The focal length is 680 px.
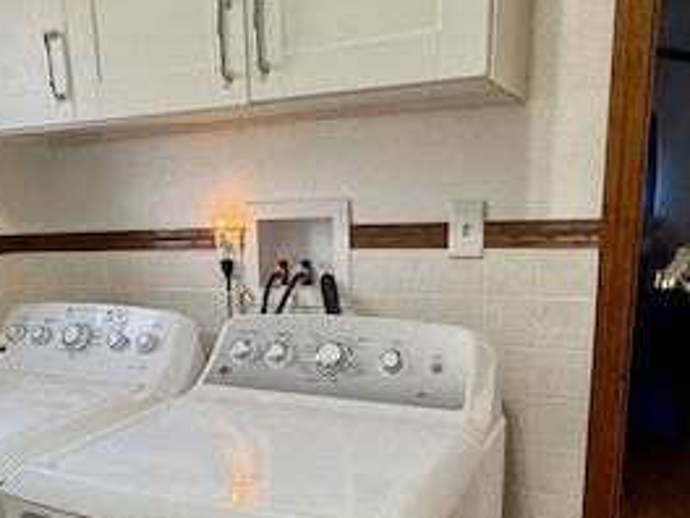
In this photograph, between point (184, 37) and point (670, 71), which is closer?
point (184, 37)

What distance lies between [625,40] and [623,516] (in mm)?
2107

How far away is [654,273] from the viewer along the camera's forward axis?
2.38 m

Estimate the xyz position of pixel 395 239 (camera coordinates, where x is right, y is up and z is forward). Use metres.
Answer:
(0.11, 0.03, 1.59)

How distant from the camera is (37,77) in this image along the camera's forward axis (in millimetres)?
1634

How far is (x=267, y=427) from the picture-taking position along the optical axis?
1.19 metres

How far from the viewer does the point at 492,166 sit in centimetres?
150

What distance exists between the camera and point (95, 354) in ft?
5.19

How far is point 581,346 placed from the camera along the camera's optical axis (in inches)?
56.2

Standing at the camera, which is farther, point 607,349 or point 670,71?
point 670,71

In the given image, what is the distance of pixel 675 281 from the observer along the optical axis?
2.45 m

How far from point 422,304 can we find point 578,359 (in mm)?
359

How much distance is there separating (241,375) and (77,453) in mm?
438

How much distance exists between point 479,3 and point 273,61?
1.28 ft

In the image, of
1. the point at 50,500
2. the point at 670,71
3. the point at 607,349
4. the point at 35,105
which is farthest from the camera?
the point at 670,71

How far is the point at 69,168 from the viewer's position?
6.65 ft

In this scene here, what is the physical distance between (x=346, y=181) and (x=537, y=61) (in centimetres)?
47

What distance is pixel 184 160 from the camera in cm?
184

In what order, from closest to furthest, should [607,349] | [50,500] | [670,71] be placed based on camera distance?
1. [50,500]
2. [607,349]
3. [670,71]

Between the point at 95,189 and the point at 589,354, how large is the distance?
4.62 ft

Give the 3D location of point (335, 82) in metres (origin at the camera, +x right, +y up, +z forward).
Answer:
(-0.02, 0.30, 1.31)

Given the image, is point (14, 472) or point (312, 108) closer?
point (14, 472)

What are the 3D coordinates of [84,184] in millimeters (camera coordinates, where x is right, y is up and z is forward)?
(-763, 196, 2002)
